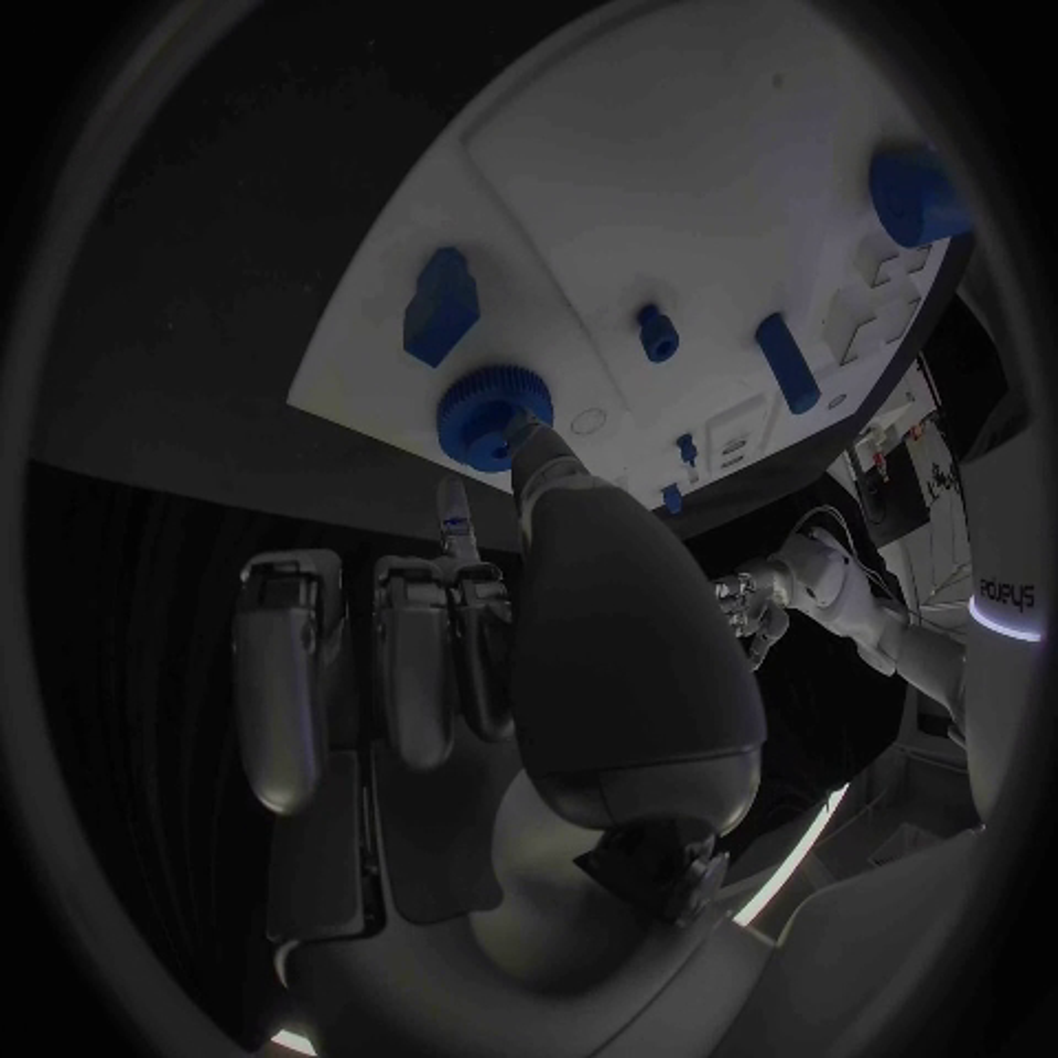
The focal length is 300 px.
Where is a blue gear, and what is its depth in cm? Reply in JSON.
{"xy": [474, 413], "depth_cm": 13.0}
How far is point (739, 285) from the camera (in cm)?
8.3
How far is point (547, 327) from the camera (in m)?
0.113
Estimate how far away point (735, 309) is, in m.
0.094
